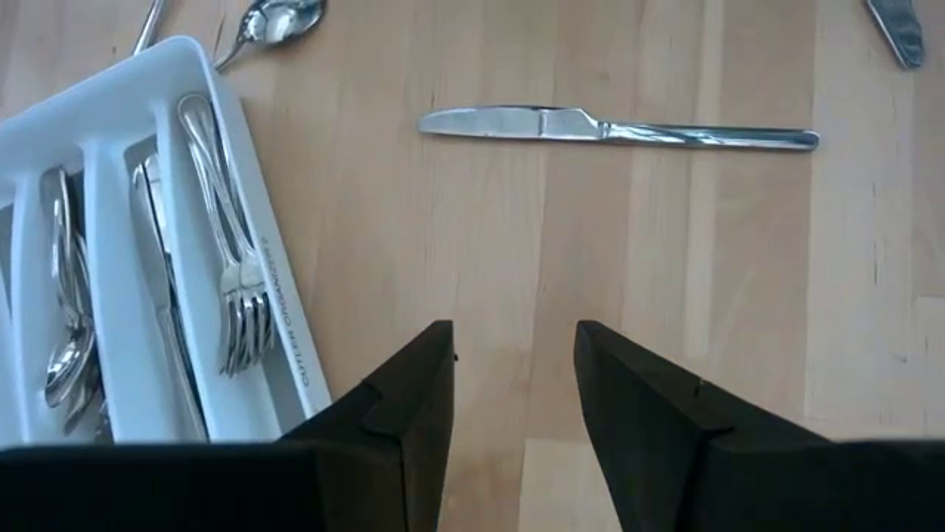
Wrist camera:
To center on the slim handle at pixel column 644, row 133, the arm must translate right.
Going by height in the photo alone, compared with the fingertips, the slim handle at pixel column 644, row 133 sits higher.
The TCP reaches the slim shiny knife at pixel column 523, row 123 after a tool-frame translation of 2.0 cm to the right, 3.4 cm up and 20.9 cm forward.
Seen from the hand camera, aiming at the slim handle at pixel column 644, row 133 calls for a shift up.
